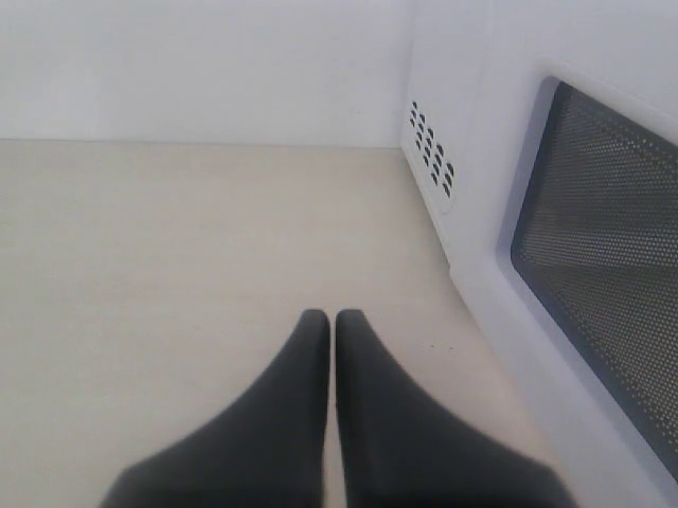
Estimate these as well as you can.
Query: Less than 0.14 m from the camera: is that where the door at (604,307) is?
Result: no
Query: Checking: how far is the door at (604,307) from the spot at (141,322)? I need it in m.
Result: 0.311
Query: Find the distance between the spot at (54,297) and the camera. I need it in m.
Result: 0.412
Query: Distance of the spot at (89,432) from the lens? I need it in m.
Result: 0.312
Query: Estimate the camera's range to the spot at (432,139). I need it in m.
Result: 0.504
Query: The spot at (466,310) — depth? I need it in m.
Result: 0.423
